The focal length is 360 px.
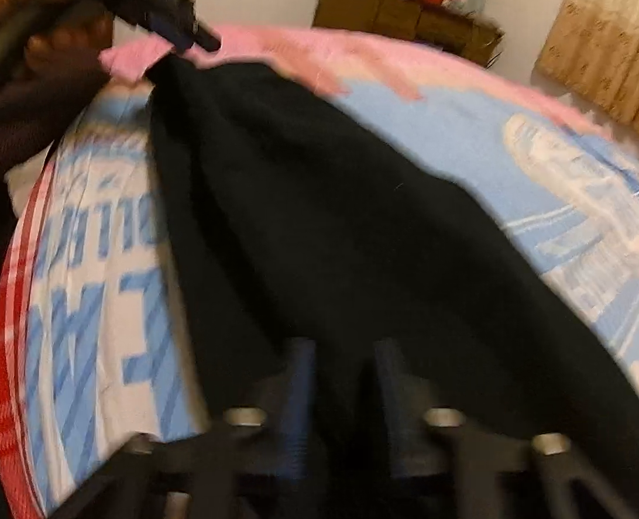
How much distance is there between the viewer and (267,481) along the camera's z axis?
0.061m

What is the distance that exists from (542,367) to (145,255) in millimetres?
190

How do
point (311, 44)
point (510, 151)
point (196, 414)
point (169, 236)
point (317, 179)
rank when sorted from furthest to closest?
point (311, 44) > point (510, 151) > point (317, 179) > point (169, 236) > point (196, 414)

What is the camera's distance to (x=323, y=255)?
15.8 cm

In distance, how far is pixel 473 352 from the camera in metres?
0.133

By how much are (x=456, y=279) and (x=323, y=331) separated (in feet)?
0.202

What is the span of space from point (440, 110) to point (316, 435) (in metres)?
0.393

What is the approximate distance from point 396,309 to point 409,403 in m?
0.066

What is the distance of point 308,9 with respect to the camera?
6.017 ft

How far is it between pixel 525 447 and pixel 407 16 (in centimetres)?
205.8

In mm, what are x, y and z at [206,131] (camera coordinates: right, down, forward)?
(-71, -79, 206)

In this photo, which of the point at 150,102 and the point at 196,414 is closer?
the point at 196,414

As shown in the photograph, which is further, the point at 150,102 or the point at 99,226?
the point at 150,102

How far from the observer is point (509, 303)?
0.135m

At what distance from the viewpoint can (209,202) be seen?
0.178 meters

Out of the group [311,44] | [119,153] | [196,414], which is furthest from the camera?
[311,44]

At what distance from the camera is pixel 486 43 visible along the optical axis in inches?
75.16

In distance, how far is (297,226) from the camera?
16.8 centimetres

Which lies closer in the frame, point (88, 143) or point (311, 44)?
point (88, 143)

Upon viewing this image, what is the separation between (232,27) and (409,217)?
48.5 centimetres

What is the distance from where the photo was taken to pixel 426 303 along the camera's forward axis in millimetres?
147

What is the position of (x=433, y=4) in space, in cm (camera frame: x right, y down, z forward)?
(62.1, -143.2, 157.4)

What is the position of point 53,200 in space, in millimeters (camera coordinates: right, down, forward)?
(-174, -37, 185)
